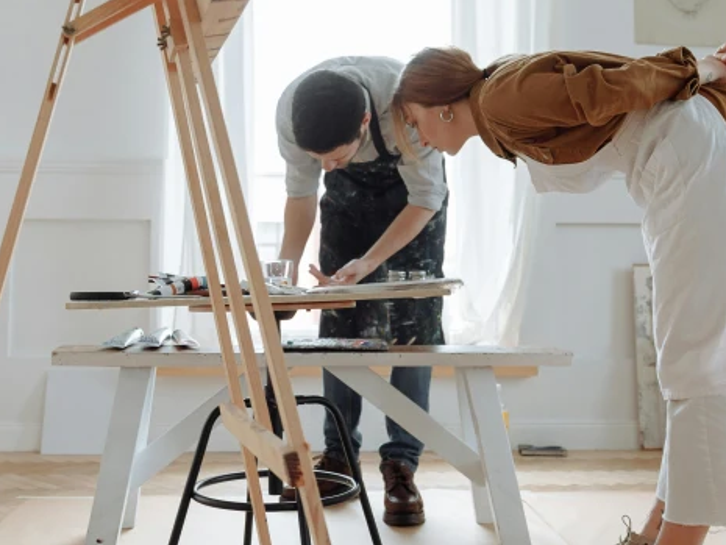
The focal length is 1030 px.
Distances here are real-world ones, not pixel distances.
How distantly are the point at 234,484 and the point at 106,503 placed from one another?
2.88 ft

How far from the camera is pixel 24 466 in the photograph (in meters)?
3.27

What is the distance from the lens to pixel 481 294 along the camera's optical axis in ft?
12.0

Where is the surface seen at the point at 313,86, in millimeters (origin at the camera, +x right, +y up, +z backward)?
(-102, 381, -2105)

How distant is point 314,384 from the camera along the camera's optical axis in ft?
12.0

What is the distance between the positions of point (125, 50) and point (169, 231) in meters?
0.68

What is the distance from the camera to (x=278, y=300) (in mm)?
1881

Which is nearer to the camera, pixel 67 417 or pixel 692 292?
pixel 692 292

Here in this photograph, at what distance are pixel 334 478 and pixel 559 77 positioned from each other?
911 mm

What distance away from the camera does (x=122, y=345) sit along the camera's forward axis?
2.22 m

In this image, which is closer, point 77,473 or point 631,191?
point 631,191

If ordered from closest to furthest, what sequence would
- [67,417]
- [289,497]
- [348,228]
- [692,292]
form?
[692,292] → [289,497] → [348,228] → [67,417]

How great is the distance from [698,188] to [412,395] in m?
1.13

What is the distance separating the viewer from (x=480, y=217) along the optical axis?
3660 millimetres

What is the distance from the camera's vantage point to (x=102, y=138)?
3691 mm

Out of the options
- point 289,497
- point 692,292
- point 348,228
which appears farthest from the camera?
point 348,228

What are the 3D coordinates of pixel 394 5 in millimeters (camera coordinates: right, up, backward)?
(120, 1026, -3936)

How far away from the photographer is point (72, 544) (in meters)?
2.22

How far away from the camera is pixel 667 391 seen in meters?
1.68

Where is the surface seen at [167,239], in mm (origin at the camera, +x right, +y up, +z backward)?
(-691, 116, -3644)

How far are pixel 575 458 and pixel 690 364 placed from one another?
1.96 metres

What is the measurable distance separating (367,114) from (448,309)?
63.9 inches

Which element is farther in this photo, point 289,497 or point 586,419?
point 586,419
